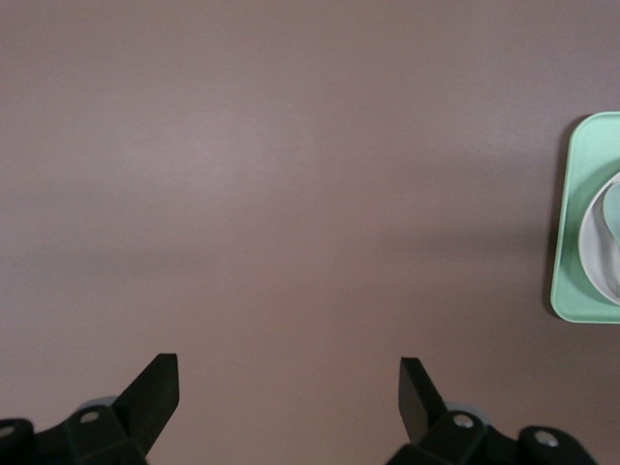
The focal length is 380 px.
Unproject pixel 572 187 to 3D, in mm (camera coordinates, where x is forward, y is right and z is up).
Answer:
(462, 321, 61)

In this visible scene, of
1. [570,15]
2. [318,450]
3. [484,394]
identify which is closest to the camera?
[570,15]

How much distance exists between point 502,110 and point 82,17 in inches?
21.67

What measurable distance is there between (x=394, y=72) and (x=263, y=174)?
8.32 inches

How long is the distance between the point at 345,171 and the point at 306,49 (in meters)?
0.159

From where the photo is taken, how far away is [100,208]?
53.8 centimetres

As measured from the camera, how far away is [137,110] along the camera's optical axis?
1.654 ft

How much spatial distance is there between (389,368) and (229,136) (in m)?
0.396

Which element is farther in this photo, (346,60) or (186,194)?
(186,194)

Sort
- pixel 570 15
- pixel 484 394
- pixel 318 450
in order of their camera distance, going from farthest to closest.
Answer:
pixel 318 450 → pixel 484 394 → pixel 570 15

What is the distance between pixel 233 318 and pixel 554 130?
1.612 feet

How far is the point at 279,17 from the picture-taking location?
46.3cm

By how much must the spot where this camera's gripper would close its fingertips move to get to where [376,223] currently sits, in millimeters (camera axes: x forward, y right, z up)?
(338, 95, 80)

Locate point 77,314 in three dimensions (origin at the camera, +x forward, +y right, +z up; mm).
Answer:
(575, -365, -120)

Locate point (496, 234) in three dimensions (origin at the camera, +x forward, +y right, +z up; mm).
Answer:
(489, 240, 2)

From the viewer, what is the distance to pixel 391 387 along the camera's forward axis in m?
0.547

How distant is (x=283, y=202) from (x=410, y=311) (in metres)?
0.231

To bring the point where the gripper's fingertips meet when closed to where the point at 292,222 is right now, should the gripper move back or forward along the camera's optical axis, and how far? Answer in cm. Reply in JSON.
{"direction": "forward", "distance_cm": 34.9}

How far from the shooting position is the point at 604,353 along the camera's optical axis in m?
0.504

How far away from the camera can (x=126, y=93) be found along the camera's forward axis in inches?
19.71

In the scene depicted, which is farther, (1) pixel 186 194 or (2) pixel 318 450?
(2) pixel 318 450

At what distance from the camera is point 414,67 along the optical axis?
45.9 centimetres

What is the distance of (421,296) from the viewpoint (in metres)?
0.516

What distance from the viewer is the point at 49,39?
49.6cm

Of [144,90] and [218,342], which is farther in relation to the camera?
[218,342]

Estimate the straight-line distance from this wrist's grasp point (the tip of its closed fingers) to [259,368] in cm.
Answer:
42.6

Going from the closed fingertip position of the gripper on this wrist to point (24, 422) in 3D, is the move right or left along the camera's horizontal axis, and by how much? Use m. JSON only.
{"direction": "left", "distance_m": 0.068}
